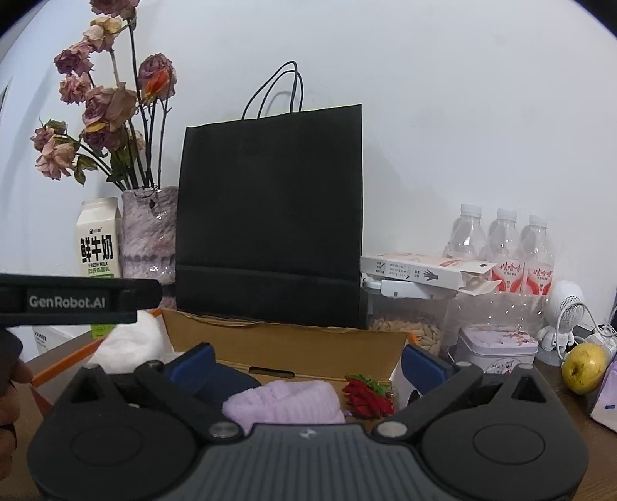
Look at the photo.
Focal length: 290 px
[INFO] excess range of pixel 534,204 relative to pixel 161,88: 0.12 metres.
